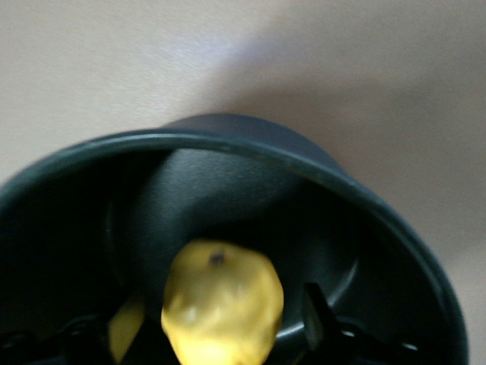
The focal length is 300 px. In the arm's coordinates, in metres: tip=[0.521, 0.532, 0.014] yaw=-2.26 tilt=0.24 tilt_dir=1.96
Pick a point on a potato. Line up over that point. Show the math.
Potato: at (225, 300)
Where the gripper would land: (225, 290)
Offset right in the picture ≈ 0.004 m
Offset up in the picture ≈ 0.017 m (as if seen from straight overhead; perspective puts the point's pixel below the landing spot)
Picture right, in the arm's axes = (cos(yaw), sin(yaw)) = (cos(-2.26), sin(-2.26)) = (-0.636, -0.772)
Picture up, in the arm's axes = (-sin(yaw), cos(yaw)) = (0.772, -0.636)
Move = offset right · picture right + offset up · picture up = 0.004 · (-0.636, -0.772) + 0.017 · (0.772, -0.636) = (0.011, -0.014) m
New position = tip + move = (0.521, 0.532) + (0.011, -0.014) = (0.532, 0.518) m
Distance to move = √(0.011² + (-0.014)²) = 0.018 m
Lined up already (within 0.02 m)? 0.018 < 0.02, so yes
